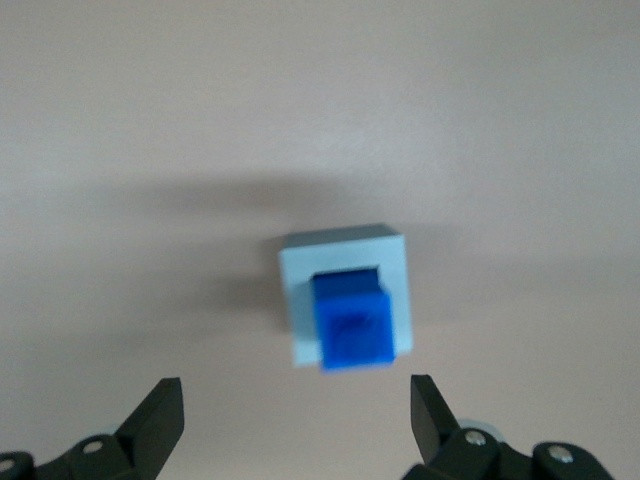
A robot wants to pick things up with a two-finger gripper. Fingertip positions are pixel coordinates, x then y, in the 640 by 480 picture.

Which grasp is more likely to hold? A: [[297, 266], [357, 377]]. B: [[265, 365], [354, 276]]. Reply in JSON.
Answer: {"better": "A", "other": "slips"}

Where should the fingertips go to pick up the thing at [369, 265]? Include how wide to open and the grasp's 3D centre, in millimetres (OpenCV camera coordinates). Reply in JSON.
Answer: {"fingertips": [[284, 297], [410, 276]], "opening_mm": 87, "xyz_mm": [16, 31, 262]}

